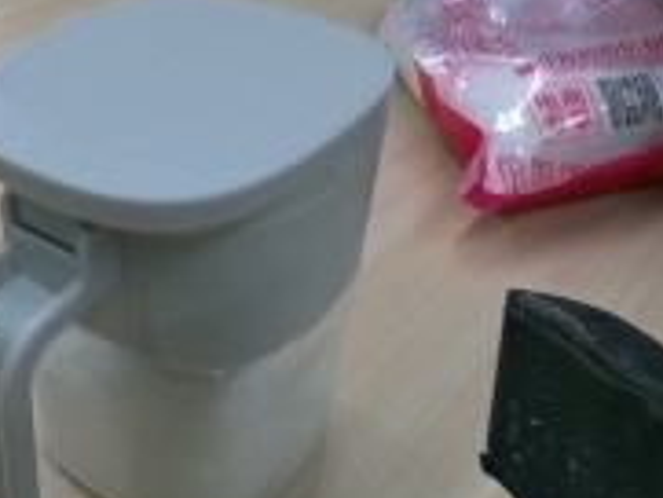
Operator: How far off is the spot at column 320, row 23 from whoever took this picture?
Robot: 0.186 m
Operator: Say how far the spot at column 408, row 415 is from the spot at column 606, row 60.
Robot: 0.173 m
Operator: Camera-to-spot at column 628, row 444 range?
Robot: 0.082 m
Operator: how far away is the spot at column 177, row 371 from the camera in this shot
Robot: 0.159 m
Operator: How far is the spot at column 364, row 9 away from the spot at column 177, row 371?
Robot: 0.399 m
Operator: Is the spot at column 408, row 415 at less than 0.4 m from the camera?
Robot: yep
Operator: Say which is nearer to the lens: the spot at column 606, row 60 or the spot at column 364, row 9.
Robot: the spot at column 606, row 60
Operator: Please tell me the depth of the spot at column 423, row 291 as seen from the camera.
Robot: 0.294 m
